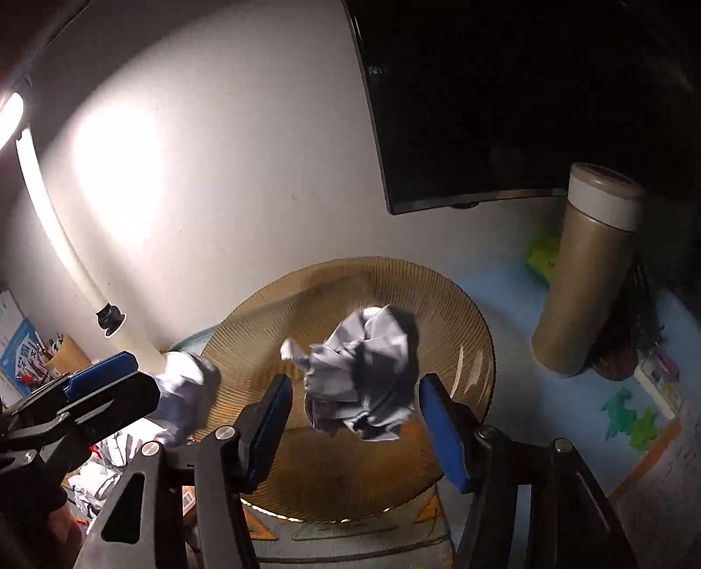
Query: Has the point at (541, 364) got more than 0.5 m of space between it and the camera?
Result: no
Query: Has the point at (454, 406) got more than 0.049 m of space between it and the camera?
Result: yes
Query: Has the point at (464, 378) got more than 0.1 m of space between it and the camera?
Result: yes
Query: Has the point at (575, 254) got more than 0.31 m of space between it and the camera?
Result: no
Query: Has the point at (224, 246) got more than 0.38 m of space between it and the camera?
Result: no
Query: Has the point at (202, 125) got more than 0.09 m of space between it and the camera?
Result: yes
